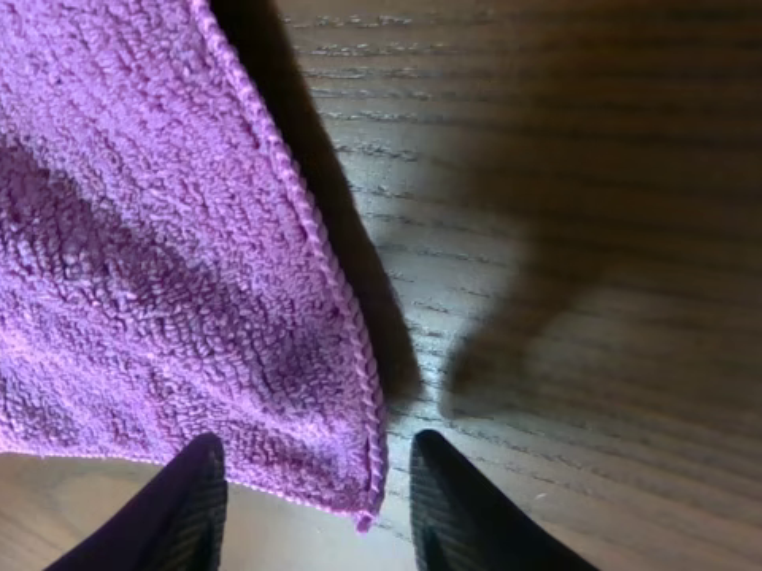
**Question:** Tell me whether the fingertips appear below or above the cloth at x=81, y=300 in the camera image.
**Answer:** below

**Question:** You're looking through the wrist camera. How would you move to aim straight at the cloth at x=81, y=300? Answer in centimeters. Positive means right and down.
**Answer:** [-4.9, -2.2]

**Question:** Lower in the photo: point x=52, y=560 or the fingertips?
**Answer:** point x=52, y=560

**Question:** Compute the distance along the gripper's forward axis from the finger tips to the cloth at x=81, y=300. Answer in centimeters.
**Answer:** 2.6

